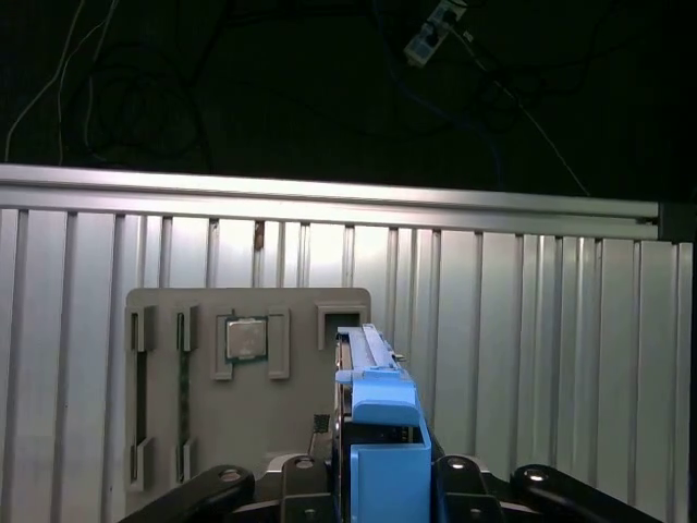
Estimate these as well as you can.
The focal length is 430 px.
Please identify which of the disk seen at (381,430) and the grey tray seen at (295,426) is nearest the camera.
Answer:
the disk
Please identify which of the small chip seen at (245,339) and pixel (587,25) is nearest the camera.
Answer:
the small chip seen at (245,339)
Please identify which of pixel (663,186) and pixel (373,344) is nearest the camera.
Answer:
pixel (373,344)
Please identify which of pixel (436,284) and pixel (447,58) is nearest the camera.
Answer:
pixel (436,284)
